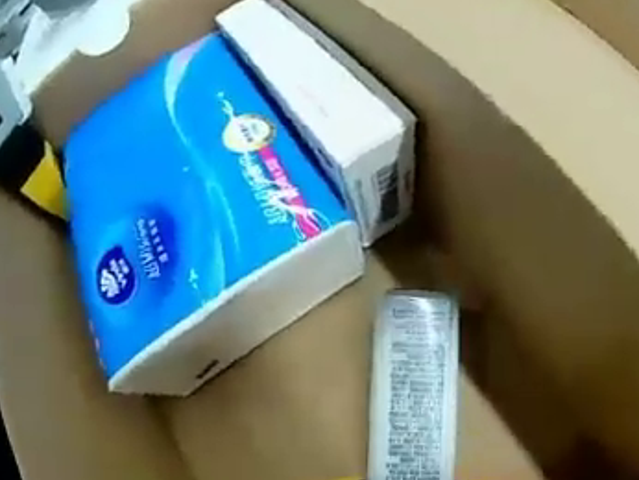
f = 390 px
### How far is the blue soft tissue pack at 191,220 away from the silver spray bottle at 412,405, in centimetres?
8.4

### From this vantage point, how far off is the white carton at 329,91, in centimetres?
12.0

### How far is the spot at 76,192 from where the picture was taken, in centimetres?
14.2

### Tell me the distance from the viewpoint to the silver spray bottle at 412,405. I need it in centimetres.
9.0

